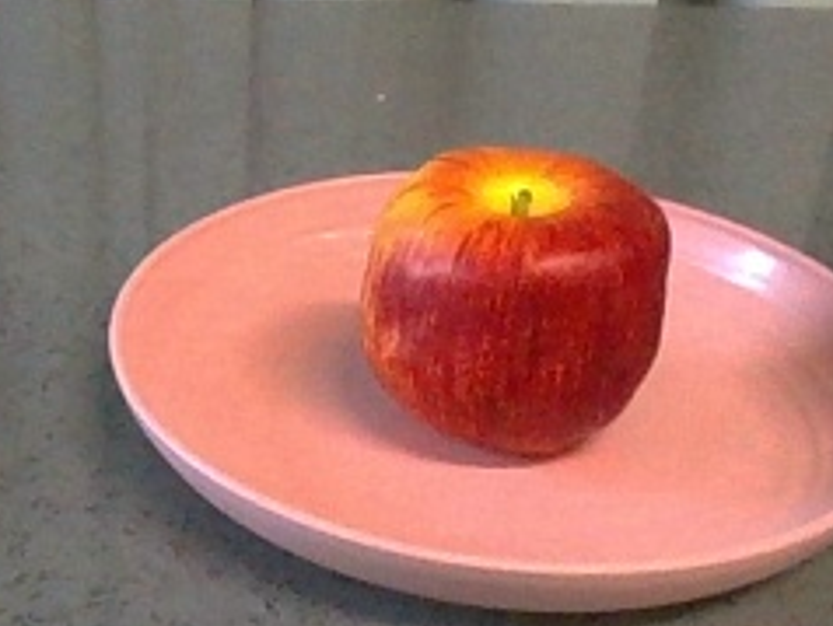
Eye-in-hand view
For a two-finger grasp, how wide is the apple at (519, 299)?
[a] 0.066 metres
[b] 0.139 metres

a

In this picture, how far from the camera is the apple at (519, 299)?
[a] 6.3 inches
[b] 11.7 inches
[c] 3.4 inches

b

